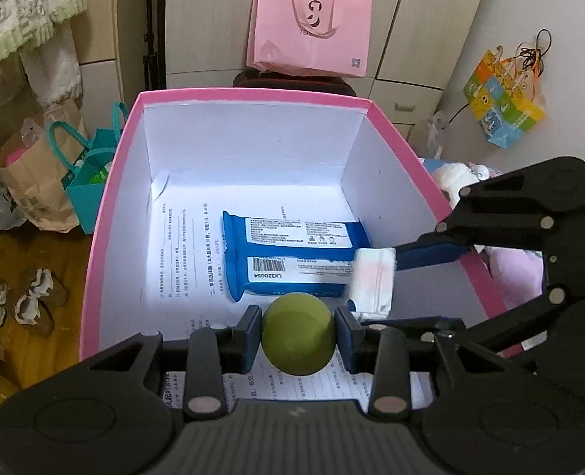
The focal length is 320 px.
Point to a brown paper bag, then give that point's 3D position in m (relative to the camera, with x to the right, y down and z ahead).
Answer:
[33,185], at (-0.717, -0.144, 0.650)

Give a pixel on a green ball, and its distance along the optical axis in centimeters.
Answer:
(297, 335), 13.5 centimeters

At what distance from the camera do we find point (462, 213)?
161 millimetres

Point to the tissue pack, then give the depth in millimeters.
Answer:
[372, 281], 165 millimeters

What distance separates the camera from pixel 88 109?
0.890 metres

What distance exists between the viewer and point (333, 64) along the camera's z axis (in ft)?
2.490

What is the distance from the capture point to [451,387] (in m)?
0.063

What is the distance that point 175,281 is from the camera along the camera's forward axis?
23.9 cm

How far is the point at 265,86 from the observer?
777 mm

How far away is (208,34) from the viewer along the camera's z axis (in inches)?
28.96

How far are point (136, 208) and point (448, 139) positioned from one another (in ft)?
4.127

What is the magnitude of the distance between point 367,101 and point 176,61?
2.490 feet

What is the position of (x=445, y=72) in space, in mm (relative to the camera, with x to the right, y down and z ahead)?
(602, -651, 1021)

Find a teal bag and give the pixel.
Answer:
[92, 181]

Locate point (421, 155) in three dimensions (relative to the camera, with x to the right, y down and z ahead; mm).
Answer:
(536, -343, 1211)

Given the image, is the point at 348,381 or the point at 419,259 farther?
the point at 348,381

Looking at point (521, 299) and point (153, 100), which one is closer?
point (153, 100)

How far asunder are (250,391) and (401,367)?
150 mm

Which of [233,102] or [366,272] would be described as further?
[233,102]

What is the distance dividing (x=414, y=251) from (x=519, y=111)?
84.9 centimetres

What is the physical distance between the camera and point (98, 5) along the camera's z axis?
62.1cm

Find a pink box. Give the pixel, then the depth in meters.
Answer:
(116, 181), 0.161 meters

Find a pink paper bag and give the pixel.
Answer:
(311, 32)
